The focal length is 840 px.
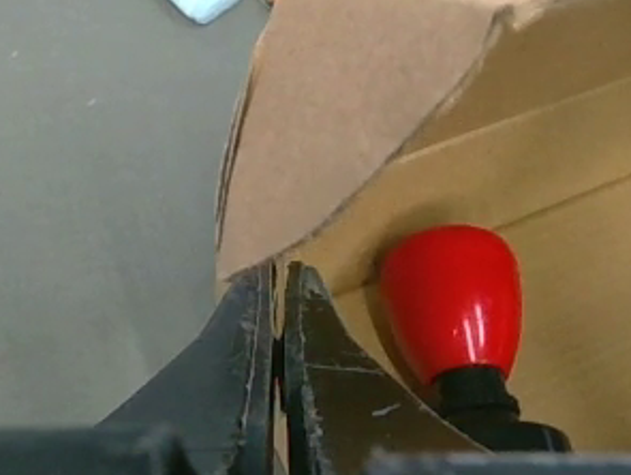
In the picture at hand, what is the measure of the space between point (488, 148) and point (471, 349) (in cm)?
5.1

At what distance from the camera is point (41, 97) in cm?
24.1

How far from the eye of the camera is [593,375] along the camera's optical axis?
23.9cm

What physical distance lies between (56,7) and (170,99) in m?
0.048

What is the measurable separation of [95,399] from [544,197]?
0.457 ft

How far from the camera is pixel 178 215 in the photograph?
237 millimetres

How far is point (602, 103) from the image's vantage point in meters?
0.221

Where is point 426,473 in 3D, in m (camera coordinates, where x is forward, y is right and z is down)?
(0.034, 0.004, 0.009)

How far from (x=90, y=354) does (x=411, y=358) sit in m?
0.083

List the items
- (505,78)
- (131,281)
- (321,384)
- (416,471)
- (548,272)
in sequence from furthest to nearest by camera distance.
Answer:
(548,272) > (131,281) > (505,78) > (321,384) > (416,471)

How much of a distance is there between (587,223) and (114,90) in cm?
14.8

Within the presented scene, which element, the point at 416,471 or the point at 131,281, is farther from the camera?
the point at 131,281

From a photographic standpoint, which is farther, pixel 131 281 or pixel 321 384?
pixel 131 281

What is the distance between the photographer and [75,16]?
0.253m

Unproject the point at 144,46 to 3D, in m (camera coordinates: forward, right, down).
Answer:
(0.254, -0.053, -0.059)

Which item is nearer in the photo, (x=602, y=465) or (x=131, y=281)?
(x=602, y=465)

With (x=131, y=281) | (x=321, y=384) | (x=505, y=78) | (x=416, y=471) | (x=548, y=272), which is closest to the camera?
(x=416, y=471)

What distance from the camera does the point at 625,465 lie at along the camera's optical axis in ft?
0.114

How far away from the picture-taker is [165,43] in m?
0.255

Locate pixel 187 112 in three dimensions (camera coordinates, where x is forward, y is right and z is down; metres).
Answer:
(0.249, -0.039, -0.038)

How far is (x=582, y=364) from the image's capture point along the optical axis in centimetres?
23.9

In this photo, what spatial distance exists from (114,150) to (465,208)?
0.332 ft

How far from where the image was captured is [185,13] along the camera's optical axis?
25.9 centimetres
